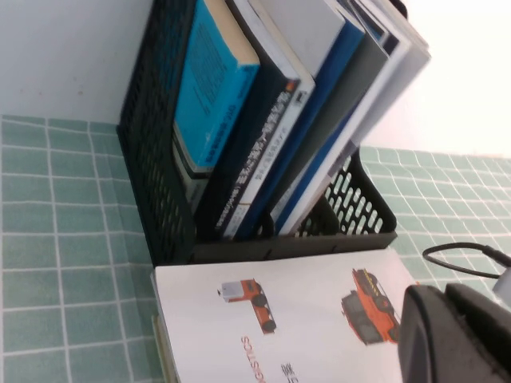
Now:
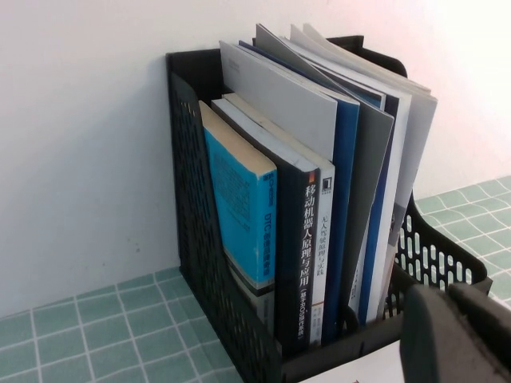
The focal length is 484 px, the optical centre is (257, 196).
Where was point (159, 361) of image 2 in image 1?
[72, 206]
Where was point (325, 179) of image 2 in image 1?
[300, 92]
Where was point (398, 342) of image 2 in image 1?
[300, 259]
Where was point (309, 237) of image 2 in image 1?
[263, 141]
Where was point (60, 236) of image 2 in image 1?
[3, 47]
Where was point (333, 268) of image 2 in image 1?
[272, 178]
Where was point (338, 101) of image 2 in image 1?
[346, 21]
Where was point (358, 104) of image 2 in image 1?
[363, 32]
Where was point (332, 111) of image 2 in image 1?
[336, 28]
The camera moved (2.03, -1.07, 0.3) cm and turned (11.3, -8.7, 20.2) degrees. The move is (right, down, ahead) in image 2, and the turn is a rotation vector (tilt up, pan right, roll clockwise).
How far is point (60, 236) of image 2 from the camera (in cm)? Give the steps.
Match in image 1: (3, 47)
Lens distortion: small
Without the rotation = (3, 47) rotated by (-11.3, 8.7, -20.2) degrees = (78, 226)
Shift in x = 78 - 60 = 18 px
Pixels from centre = 78 - 257 = -179 px
Depth = (focal length * move right - pixels from centre * move ahead) / shift = (484 * 2.03 - (-179) * 0.3) / 18 = (982.52 - (-53.7)) / 18 = 1036.22 / 18 = 57.6 cm
